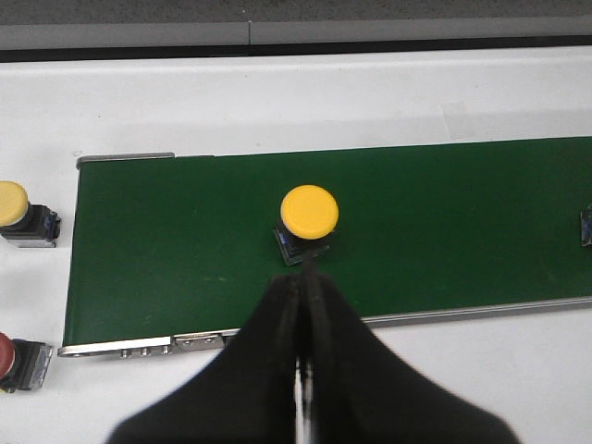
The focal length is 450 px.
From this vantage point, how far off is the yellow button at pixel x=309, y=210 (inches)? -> 12 inches
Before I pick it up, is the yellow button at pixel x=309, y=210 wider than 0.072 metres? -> no
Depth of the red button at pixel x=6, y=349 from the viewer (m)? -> 0.31 metres
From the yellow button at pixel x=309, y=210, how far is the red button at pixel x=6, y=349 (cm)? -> 23 centimetres
